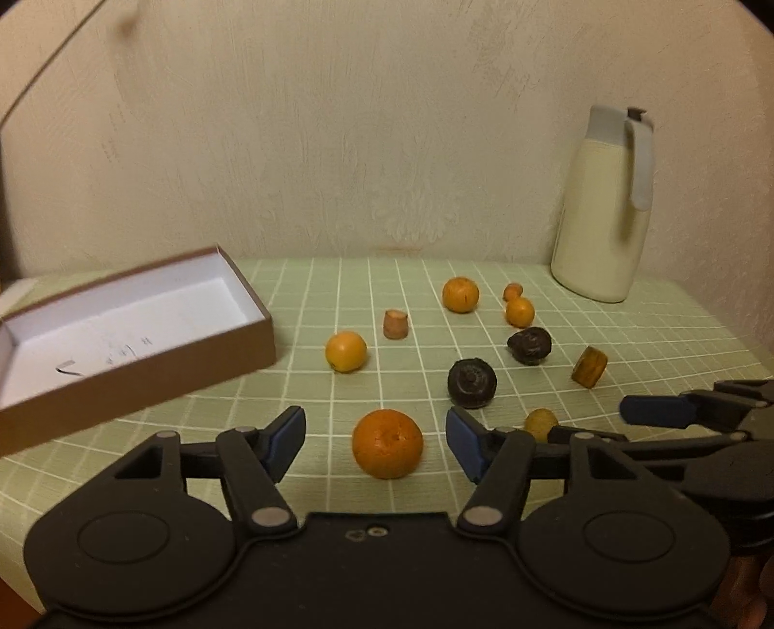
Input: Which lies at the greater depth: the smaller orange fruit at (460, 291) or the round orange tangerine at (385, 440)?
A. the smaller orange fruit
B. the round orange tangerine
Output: A.
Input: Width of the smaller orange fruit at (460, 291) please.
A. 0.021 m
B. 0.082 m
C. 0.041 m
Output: C.
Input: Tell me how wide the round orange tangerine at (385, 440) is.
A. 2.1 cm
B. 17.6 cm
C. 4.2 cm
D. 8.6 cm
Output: C.
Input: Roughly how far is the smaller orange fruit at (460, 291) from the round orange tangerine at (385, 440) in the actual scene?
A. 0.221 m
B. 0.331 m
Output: A.
